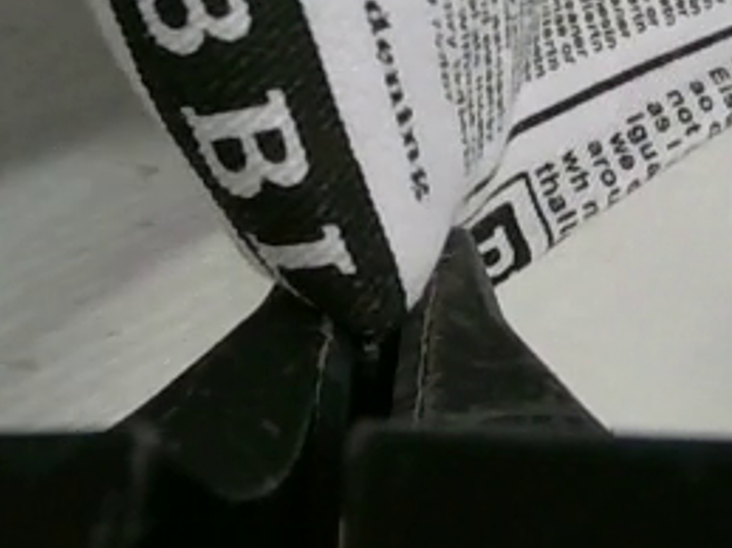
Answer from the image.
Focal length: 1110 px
farther from camera (the spot at pixel (682,204) vs the spot at pixel (640,122)):
The spot at pixel (682,204)
the spot at pixel (713,60) z-depth:
19.5 cm
the spot at pixel (561,111) camera depth:
16.9 cm
true distance the spot at pixel (32,331) to the spot at pixel (640,122):
10.5 cm
the spot at pixel (589,18) depth (from camera):
17.3 cm
range the spot at pixel (575,122) to the spot at pixel (682,204):
16.3 cm
